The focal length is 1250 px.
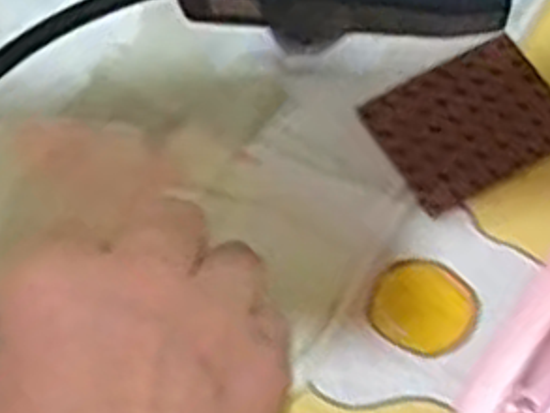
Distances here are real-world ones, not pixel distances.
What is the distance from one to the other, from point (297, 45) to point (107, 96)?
66 mm

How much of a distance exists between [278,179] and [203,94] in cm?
4.2

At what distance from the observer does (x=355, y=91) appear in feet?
1.405

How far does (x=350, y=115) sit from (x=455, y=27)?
0.167 m

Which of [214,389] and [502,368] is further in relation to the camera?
[214,389]

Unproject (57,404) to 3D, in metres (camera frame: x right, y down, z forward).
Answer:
(-0.051, 0.047, 0.304)

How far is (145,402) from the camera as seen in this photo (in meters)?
0.304

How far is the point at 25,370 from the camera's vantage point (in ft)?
1.018

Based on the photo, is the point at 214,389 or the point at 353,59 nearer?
the point at 214,389

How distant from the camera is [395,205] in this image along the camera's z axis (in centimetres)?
41.0

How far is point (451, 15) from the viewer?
257mm

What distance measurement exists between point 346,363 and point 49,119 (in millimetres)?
128

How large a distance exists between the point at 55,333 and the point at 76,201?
10.3cm

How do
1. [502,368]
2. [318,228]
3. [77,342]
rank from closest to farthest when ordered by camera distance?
[502,368], [77,342], [318,228]

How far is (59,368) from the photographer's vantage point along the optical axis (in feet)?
1.011

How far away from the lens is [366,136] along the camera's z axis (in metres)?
0.421

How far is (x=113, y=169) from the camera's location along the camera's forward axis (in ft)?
1.370

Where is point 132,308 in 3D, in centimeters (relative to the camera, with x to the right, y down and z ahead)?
(-3.5, 2.5, 31.6)

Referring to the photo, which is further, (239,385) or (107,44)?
(107,44)

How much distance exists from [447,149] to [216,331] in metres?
0.131

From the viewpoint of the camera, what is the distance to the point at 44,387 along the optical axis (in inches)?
12.09

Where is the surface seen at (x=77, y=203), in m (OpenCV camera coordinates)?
(-0.062, -0.001, 0.411)

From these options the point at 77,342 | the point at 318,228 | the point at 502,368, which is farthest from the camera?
the point at 318,228
